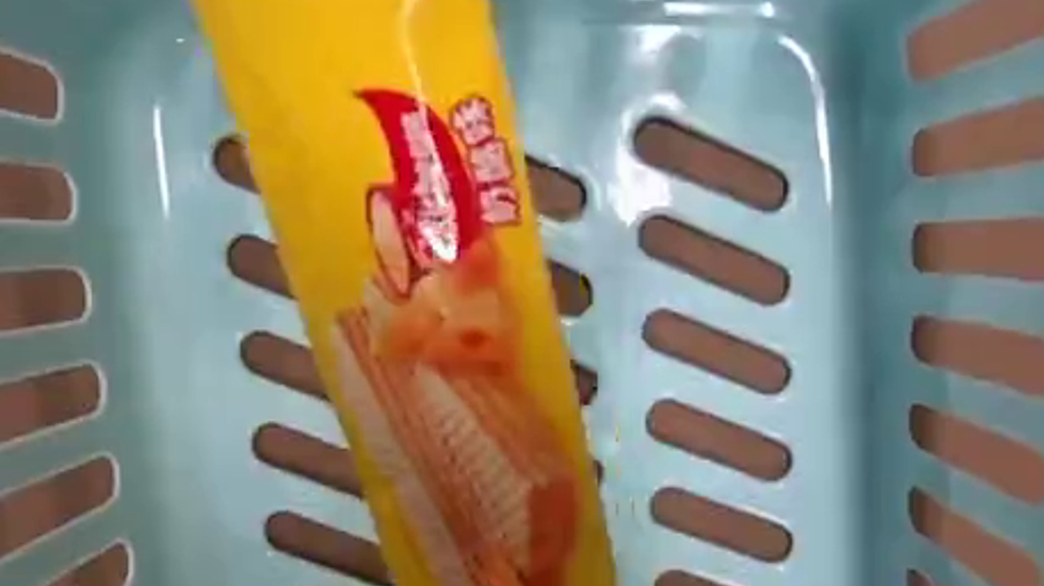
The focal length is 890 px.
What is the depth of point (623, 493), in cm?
21.8
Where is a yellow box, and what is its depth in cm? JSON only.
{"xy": [443, 360], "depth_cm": 9.9}
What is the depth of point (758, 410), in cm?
21.7
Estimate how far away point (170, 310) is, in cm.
19.9
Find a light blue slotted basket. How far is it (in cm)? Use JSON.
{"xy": [845, 449], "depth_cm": 21.9}
